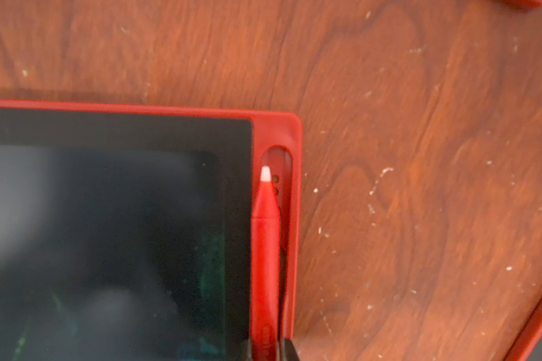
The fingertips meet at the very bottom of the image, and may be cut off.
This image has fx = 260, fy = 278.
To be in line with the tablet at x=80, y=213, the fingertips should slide 5.9 centimetres to the left.
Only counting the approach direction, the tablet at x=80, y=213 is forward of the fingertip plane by 0.8 centimetres.
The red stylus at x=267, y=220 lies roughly 5.1 centimetres from the fingertips.
